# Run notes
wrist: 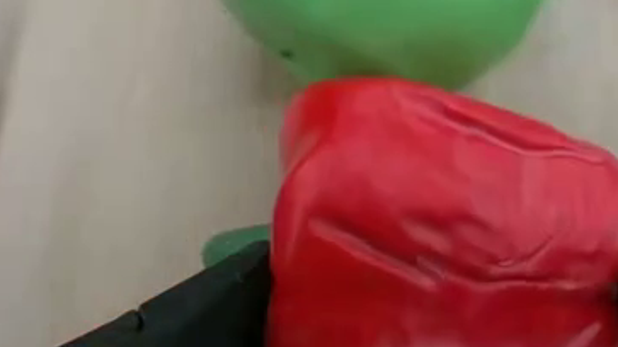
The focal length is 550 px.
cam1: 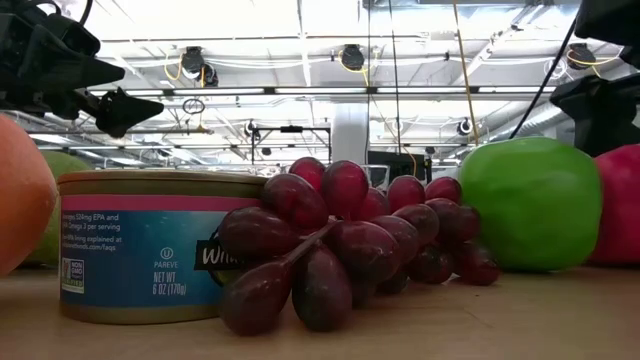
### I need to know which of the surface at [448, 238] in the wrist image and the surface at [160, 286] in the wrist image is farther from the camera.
The surface at [160, 286] in the wrist image.

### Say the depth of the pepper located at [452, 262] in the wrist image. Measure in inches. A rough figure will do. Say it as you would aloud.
Three inches.

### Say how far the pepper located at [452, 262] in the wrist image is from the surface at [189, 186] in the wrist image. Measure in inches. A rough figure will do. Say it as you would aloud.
Four inches.

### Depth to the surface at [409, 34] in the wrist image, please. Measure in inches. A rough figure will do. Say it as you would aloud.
Four inches.

